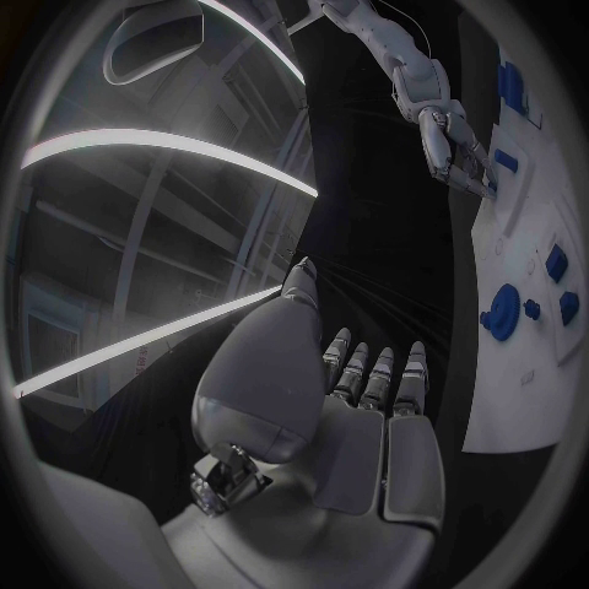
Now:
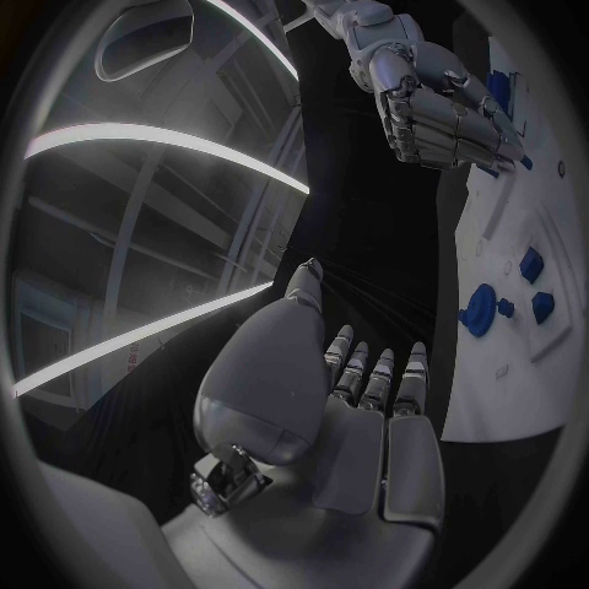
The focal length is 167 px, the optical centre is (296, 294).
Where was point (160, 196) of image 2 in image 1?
[168, 201]
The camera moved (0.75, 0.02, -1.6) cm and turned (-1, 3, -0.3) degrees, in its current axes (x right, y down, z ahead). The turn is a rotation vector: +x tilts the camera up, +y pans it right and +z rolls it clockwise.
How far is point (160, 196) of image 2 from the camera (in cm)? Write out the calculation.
Match in image 1: (168, 201)
Lens distortion: too large to triangulate
Depth by eye ≈ 164.6 cm
